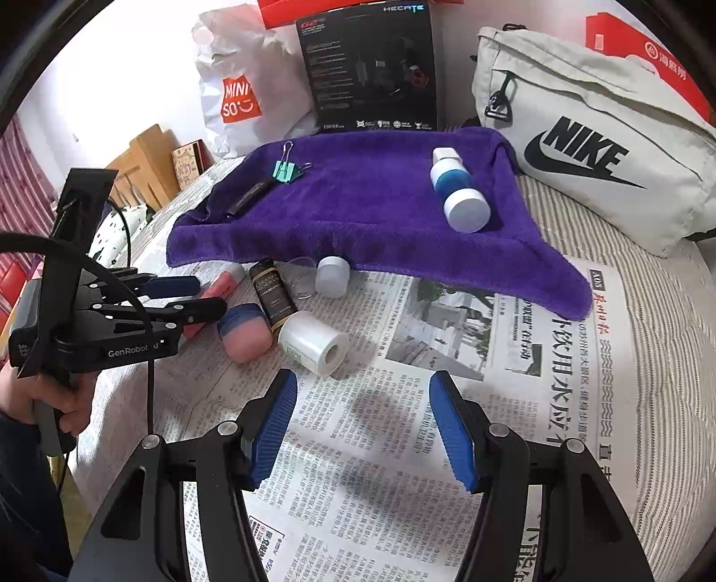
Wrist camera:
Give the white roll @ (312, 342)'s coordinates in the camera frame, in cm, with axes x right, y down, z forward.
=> (-2.7, 2.0, 14.3)
